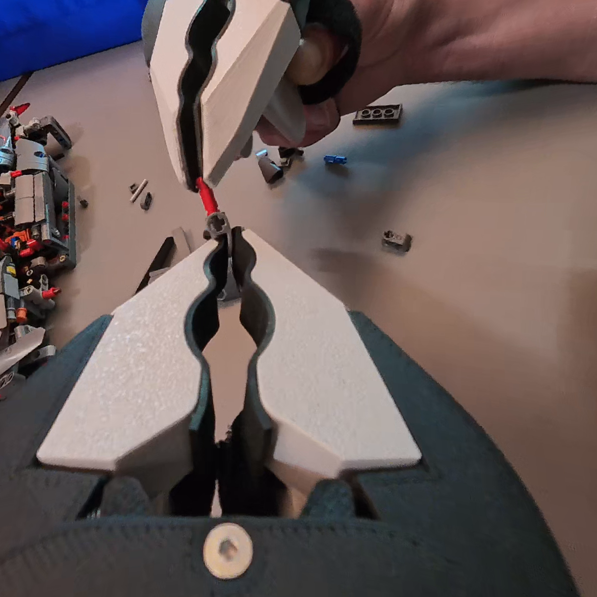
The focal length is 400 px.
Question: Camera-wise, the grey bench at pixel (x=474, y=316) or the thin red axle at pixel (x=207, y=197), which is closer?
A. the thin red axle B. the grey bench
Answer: A.

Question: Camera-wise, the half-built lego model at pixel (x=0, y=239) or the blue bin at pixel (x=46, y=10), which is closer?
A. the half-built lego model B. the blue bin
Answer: A.

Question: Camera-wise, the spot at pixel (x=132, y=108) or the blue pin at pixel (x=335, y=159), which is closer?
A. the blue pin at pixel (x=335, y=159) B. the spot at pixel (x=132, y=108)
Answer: A.

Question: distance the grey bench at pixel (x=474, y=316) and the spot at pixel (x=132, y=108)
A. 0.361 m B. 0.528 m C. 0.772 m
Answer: A.

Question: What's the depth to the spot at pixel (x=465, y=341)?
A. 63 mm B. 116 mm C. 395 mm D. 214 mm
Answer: D.

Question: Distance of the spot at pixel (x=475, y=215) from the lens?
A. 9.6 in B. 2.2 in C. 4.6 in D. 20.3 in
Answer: A.

